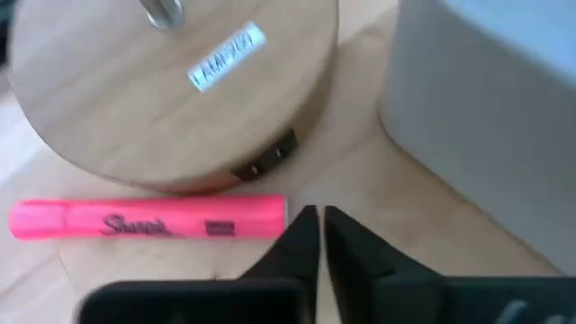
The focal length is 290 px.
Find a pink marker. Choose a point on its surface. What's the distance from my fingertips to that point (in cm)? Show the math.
Where the fingertips would meet: pixel (317, 215), depth ≈ 11.0 cm
Pink marker: pixel (148, 220), depth ≈ 11.9 cm
Forward = object depth − fingertip depth = 11.9 − 11.0 = 0.9 cm
Right of the fingertips ≈ -6.8 cm
Down from the fingertips ≈ 0.4 cm
Total distance = √(forward² + right² + down²) = √(0.9² + (-6.8)² + 0.4²) = 6.9 cm
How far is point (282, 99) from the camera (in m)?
0.104
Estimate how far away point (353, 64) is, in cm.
14.1
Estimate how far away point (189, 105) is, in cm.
10.6
